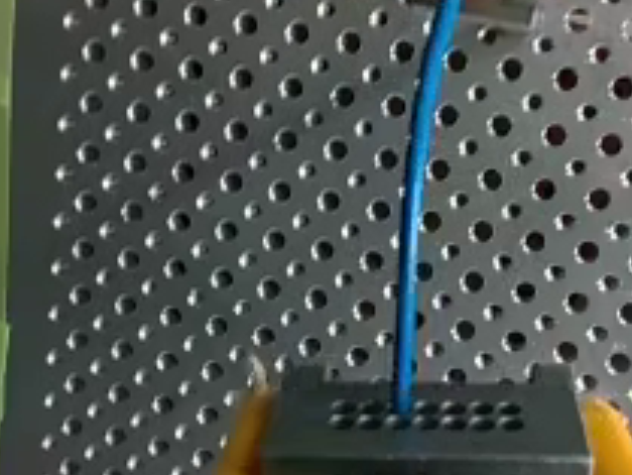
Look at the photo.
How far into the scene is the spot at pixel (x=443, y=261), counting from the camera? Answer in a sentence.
The range from the camera to the spot at pixel (x=443, y=261) is 13.5 inches.
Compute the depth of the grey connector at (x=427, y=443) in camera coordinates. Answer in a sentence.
The grey connector at (x=427, y=443) appears at a camera distance of 4.4 inches.
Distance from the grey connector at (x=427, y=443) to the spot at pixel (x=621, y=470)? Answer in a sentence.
The distance separating the spot at pixel (x=621, y=470) and the grey connector at (x=427, y=443) is roughly 1.0 inches.
